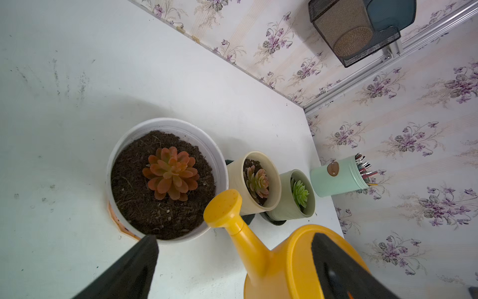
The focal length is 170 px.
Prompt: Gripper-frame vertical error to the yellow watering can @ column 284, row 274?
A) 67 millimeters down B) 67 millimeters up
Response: A) 67 millimeters down

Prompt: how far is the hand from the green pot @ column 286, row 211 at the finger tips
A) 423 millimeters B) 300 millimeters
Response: B) 300 millimeters

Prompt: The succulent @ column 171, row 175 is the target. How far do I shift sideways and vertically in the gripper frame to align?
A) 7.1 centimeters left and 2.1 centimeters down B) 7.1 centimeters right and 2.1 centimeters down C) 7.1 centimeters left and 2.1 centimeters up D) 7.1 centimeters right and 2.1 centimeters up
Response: A) 7.1 centimeters left and 2.1 centimeters down

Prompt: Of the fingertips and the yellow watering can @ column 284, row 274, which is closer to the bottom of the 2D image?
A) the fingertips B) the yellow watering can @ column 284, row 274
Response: B) the yellow watering can @ column 284, row 274

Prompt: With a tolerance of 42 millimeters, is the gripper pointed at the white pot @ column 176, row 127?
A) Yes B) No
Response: B) No

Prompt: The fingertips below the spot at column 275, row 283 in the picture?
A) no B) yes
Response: A) no

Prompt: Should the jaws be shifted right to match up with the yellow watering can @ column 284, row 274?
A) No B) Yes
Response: B) Yes

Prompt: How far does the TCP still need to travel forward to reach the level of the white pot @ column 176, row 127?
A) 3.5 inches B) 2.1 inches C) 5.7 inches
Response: C) 5.7 inches

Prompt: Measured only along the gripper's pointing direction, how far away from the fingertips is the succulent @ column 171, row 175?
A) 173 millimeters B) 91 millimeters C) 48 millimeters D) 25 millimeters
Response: B) 91 millimeters

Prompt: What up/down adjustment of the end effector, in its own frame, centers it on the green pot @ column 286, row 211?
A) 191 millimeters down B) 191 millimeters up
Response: A) 191 millimeters down

